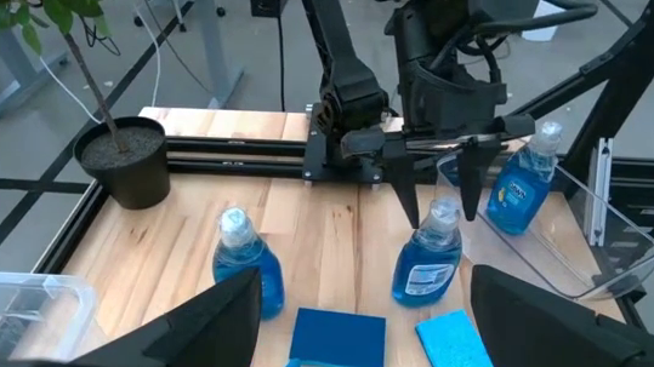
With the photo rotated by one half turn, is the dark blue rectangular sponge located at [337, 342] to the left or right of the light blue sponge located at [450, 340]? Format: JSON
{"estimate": "right"}
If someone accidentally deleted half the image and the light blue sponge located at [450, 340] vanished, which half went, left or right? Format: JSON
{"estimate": "right"}
